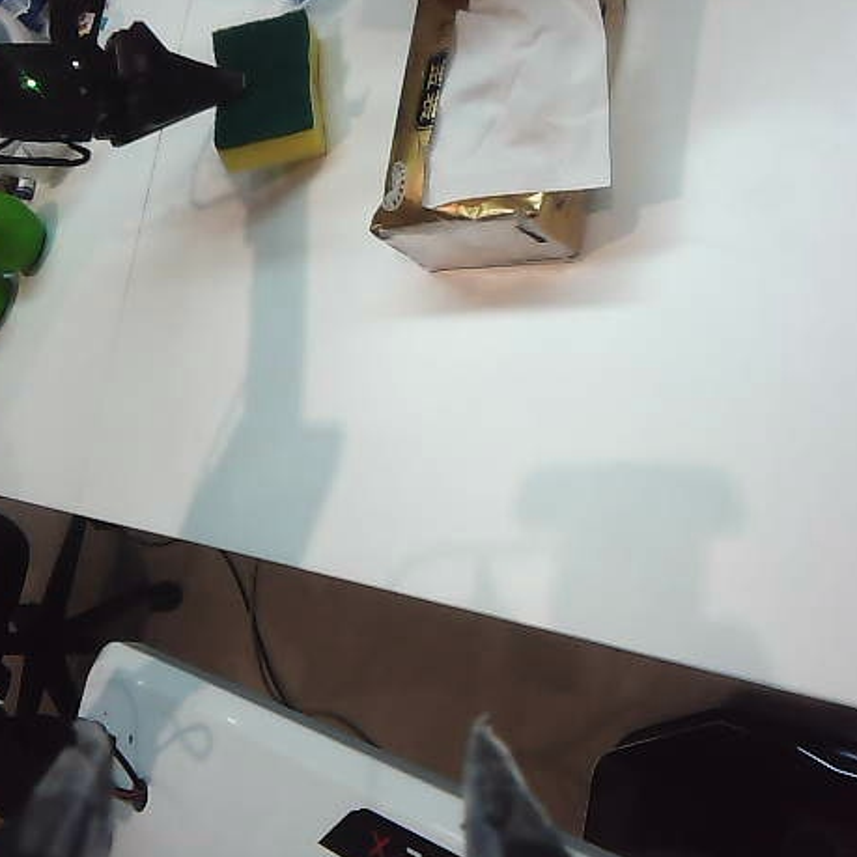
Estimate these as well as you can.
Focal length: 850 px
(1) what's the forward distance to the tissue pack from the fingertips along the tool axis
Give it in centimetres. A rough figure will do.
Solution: 32
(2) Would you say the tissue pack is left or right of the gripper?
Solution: right
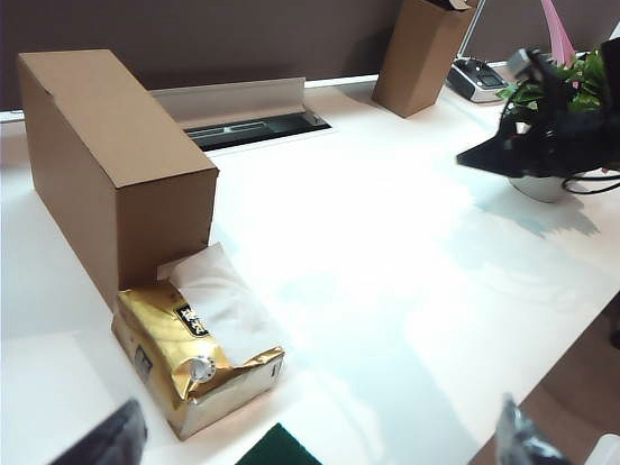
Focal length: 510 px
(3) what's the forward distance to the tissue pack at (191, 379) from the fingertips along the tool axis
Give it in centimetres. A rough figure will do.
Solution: 24
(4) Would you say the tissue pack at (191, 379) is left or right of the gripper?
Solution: left
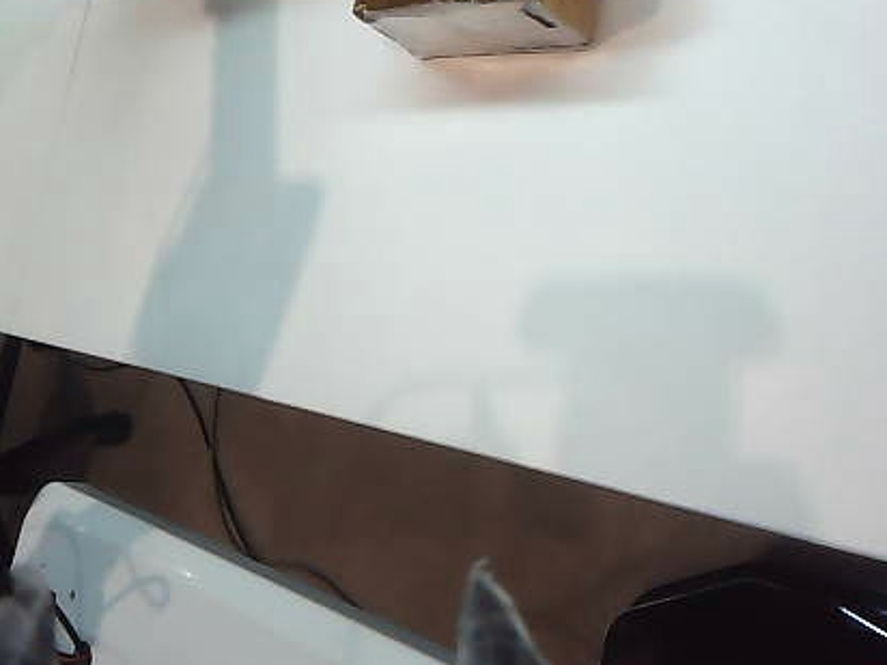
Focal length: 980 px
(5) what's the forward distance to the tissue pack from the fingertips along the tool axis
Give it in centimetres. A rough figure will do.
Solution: 32
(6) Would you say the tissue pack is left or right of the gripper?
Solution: right
